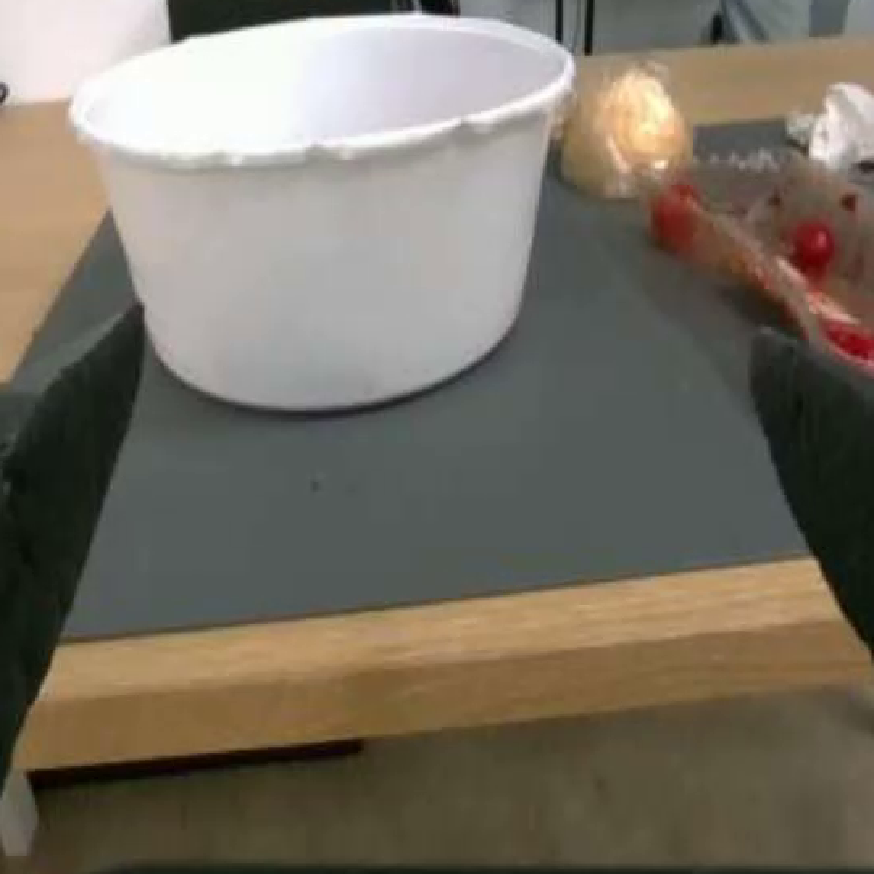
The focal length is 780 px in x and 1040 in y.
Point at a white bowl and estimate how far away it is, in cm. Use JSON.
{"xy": [321, 181], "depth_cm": 27.3}
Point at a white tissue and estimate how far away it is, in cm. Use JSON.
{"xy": [860, 129], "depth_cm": 51.1}
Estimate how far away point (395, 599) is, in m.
0.248
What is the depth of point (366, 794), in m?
1.109
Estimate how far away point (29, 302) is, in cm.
43.7
